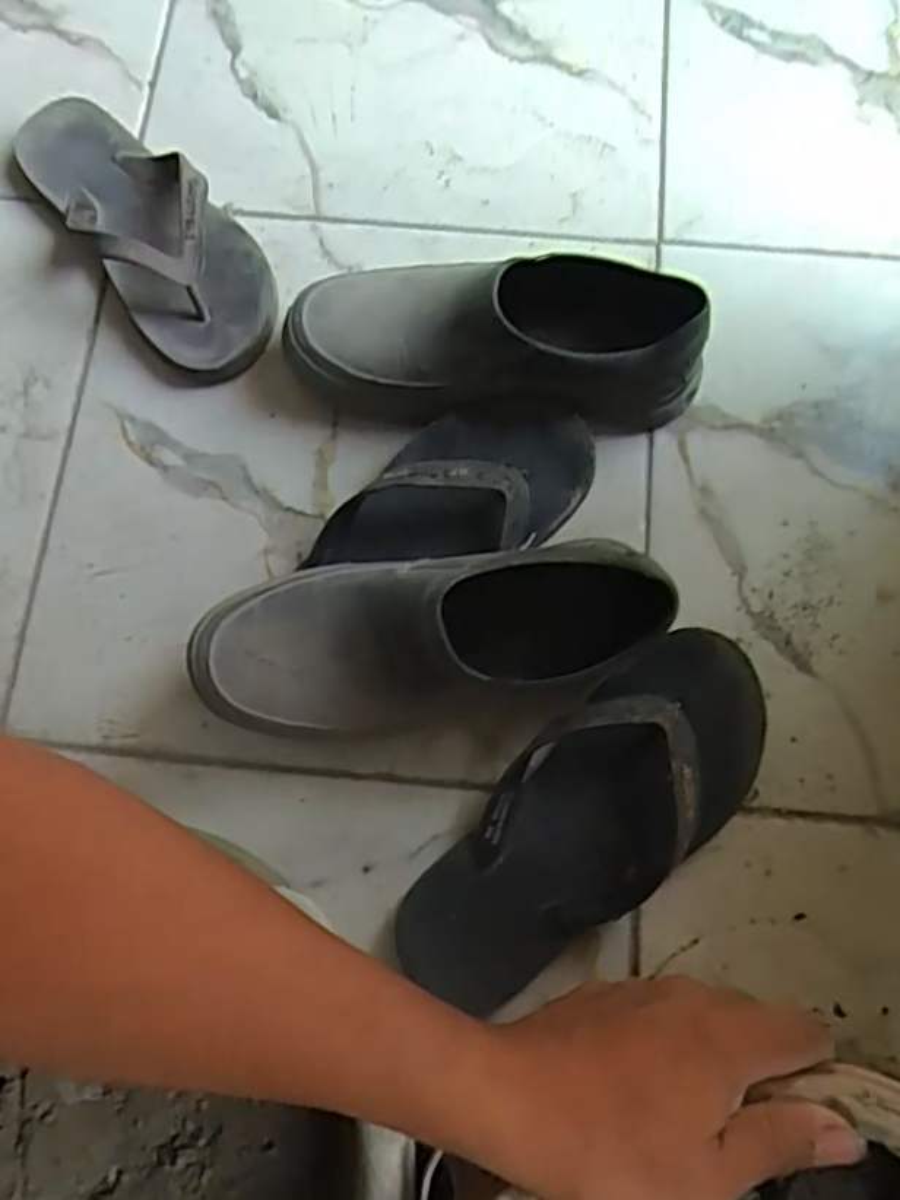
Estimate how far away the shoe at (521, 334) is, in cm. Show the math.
Opposite edges: (281, 328), (705, 350)
True span across the view ≈ 27.4 cm
Apparent span = √((705 − 281)² + (350 − 328)²) = 425 px
Focal length ≈ 830 px
Distance = focal length × true span / apparent span = 830 × 27.4 / 425 = 53.5 cm
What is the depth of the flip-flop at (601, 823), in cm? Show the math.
Opposite edges: (414, 983), (751, 661)
True span across the view ≈ 26.8 cm
Apparent span = √((751 − 414)² + (983 − 661)²) = 466 px
Distance = focal length × true span / apparent span = 830 × 26.8 / 466 = 47.7 cm
